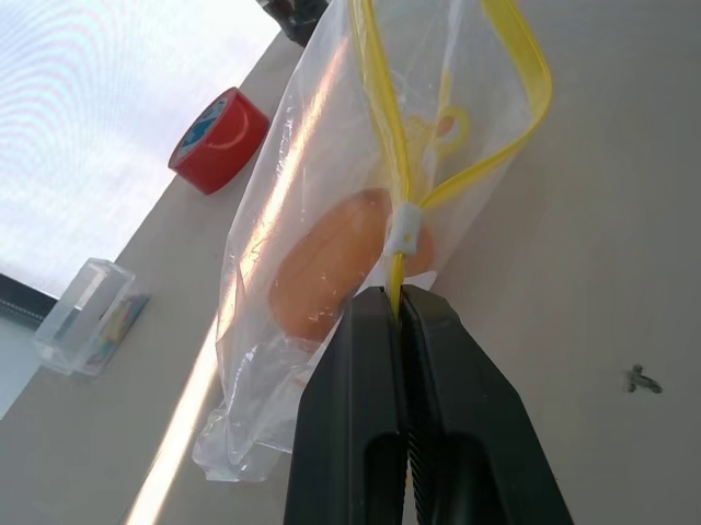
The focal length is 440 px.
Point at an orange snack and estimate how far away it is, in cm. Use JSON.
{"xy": [332, 259], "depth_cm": 16.9}
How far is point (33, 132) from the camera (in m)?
0.690
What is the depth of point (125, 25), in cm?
73.2
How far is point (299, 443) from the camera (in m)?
0.062
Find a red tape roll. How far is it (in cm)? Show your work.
Pixel: (227, 133)
Opposite edges: (188, 180), (252, 104)
Size in the image = √((252 − 188)² + (180 − 104)²) = 99 px
Actual size ≈ 10.5 cm
Depth = focal length × actual size / size in the image = 440 × 10.5 / 99 = 46.7 cm
